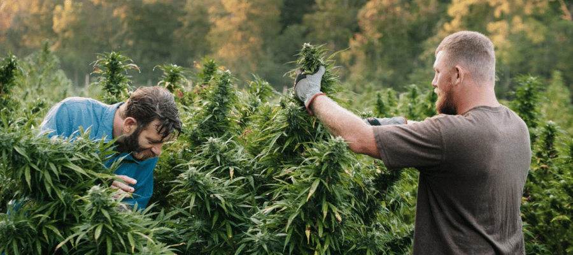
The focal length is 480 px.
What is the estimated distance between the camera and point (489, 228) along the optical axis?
2365 mm

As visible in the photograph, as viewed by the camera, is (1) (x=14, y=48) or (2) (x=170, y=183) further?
(1) (x=14, y=48)

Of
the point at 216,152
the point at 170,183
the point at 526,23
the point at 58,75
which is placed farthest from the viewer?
the point at 526,23

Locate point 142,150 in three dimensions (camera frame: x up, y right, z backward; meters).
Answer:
(-0.14, -0.89, -2.94)

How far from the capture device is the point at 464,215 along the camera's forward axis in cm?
234

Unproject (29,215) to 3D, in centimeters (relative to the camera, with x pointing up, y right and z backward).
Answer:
(-40, -116, -216)

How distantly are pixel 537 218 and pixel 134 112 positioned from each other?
10.7ft

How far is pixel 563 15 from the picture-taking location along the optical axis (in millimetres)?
28438

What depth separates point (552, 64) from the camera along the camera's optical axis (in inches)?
1082

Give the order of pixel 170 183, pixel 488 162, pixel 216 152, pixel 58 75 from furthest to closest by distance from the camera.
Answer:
pixel 58 75 → pixel 170 183 → pixel 216 152 → pixel 488 162

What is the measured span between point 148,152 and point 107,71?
1.16m

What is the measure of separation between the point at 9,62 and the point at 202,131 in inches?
73.7

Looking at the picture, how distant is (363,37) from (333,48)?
2.94 meters

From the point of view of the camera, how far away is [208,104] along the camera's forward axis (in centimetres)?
318

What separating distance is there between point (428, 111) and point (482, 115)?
11.4ft

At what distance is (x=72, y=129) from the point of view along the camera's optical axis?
9.51 feet

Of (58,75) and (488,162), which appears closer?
(488,162)

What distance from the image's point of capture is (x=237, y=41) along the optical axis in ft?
110

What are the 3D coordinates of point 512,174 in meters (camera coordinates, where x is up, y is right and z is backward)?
(-0.23, 1.12, -2.37)

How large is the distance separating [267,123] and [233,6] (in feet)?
107

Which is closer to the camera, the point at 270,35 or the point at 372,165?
the point at 372,165

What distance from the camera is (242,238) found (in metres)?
2.60

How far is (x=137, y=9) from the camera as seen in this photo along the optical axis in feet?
127
